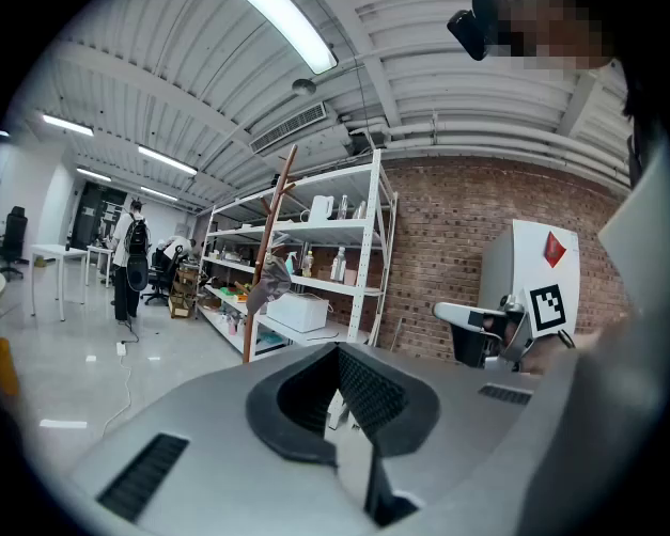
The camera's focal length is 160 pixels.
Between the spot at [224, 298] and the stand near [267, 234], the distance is 1.5 m.
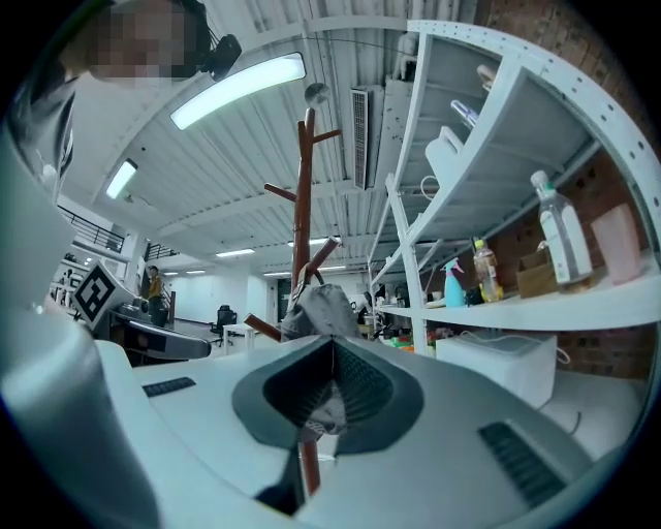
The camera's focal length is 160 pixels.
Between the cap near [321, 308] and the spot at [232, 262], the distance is 5.7 m.
